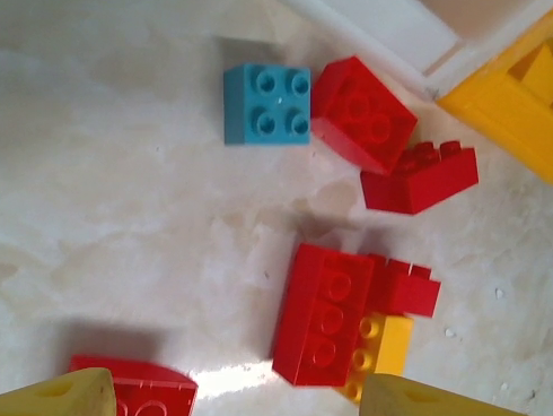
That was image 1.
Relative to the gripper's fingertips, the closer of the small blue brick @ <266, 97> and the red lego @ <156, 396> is the red lego.
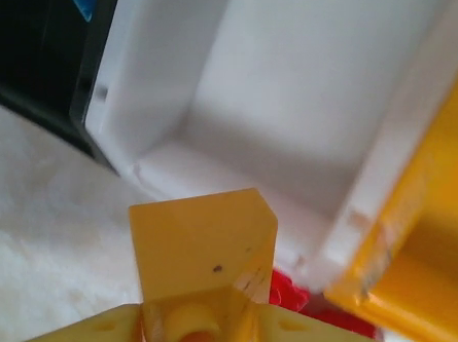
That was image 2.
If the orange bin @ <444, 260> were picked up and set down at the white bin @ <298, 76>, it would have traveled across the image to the left.
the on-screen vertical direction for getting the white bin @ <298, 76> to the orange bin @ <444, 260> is down
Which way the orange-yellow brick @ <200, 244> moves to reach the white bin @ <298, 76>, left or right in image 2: right.
